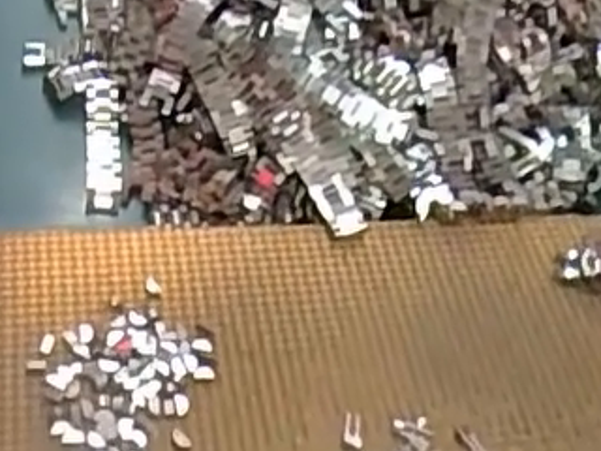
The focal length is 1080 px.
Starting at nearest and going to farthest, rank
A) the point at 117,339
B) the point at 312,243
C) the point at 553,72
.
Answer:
1. the point at 117,339
2. the point at 312,243
3. the point at 553,72

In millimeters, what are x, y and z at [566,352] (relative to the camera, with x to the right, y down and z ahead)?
(90, 42, 391)

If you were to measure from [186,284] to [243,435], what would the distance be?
0.189 feet

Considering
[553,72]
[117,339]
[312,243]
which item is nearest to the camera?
[117,339]

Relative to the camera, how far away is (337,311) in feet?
1.242

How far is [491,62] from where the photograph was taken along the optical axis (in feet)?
1.400

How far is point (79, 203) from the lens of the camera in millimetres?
401

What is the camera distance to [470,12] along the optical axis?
16.99 inches

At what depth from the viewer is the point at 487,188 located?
417 mm

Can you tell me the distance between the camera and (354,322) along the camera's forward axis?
1.237ft

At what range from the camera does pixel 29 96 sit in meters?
0.434

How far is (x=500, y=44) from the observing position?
42.6 centimetres

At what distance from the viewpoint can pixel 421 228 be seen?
413mm

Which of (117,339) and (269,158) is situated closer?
(117,339)

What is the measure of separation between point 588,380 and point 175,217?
0.504 feet

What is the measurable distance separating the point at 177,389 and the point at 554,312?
0.141 meters

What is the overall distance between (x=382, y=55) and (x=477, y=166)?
5.6 cm

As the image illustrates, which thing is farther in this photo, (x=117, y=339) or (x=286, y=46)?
(x=286, y=46)

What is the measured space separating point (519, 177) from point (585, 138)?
3.8cm

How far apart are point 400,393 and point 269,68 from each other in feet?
0.421

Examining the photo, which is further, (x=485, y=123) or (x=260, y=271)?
(x=485, y=123)

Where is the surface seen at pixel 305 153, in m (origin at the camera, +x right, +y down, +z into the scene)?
(0.001, -0.027, 0.406)

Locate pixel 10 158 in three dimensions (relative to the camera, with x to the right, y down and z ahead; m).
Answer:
(-0.113, -0.026, 0.411)
